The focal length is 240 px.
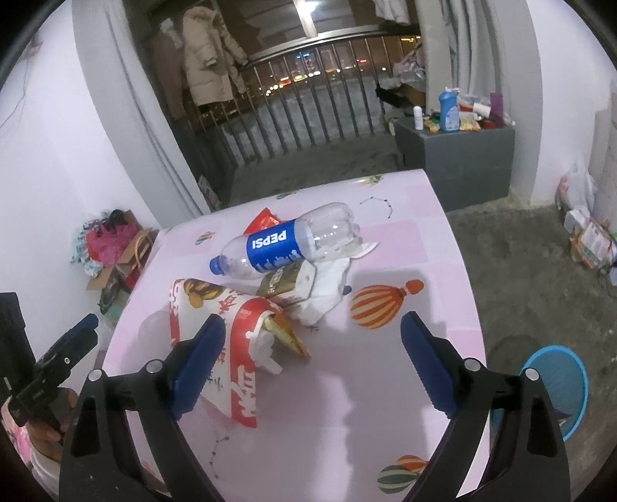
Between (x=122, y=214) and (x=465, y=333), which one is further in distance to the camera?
(x=122, y=214)

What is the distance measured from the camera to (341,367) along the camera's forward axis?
22.8 cm

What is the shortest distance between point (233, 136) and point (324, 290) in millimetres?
2463

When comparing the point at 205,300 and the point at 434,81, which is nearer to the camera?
the point at 205,300

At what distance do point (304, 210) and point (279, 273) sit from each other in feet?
0.658

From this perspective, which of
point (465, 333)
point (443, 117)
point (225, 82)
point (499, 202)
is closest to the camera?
point (465, 333)

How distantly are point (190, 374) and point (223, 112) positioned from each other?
2.559m

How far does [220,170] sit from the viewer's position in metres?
2.336

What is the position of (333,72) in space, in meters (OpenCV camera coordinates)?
(0.187, -1.703, 1.708)

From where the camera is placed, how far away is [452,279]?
259 millimetres

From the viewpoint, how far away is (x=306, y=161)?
6.525ft

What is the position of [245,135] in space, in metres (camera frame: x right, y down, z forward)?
(-0.712, -1.259, 2.181)

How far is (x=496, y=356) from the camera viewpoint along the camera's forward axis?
0.503m

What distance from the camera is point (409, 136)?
2.953ft

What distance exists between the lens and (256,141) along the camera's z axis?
2.229 meters

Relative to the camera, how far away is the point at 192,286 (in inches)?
9.46

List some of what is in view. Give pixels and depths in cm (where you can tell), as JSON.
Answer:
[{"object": "grey cabinet", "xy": [455, 155], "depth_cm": 80.2}, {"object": "bag", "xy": [239, 321], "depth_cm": 18.6}, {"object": "table", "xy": [386, 232], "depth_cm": 35.2}, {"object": "blue bin", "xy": [559, 382]}, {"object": "brown packet", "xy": [282, 282], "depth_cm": 27.4}, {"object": "bottle", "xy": [285, 243], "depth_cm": 29.0}]

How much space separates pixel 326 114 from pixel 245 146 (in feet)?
3.017
